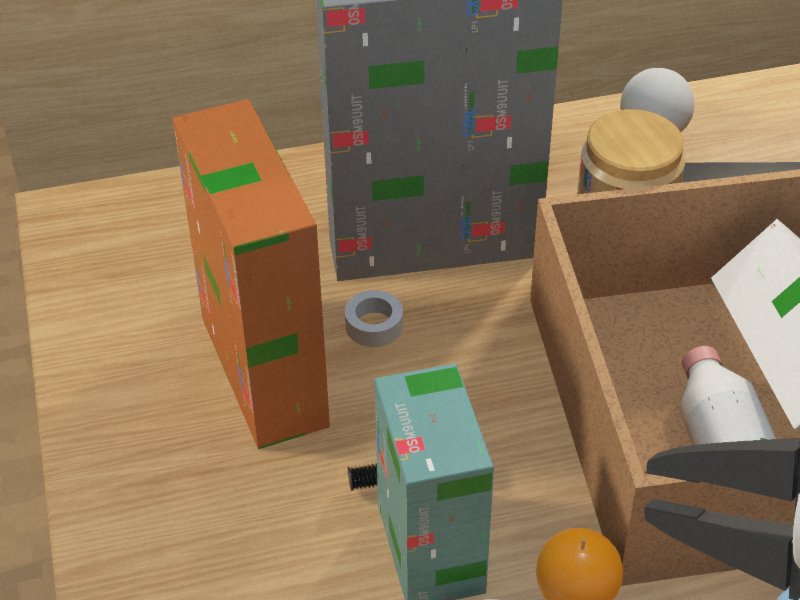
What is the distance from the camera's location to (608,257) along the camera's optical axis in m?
1.26

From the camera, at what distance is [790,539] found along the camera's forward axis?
876mm

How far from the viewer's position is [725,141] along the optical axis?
1447mm

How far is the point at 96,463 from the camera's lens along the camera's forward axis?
1.17 meters

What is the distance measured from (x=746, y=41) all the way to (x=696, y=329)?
57.9 cm

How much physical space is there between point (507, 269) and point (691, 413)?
0.25 metres

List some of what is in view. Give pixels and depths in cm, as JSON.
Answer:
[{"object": "ball", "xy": [660, 95], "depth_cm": 139.6}, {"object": "box", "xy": [255, 270], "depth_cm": 104.4}]

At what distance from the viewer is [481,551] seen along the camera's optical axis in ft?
3.42

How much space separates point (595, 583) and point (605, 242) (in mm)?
329

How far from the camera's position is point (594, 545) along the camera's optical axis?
104.6cm

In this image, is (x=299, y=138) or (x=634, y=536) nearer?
(x=634, y=536)

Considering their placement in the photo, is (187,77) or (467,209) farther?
(187,77)

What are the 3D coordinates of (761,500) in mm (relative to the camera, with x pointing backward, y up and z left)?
(-1038, -142, -255)

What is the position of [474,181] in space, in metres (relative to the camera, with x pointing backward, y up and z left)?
(-1.255, 0.101, -0.064)

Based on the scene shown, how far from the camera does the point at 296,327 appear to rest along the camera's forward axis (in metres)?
1.10

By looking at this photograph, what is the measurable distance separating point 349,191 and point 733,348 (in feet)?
1.16

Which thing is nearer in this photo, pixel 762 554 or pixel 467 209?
pixel 762 554

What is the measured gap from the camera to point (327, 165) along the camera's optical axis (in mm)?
1259
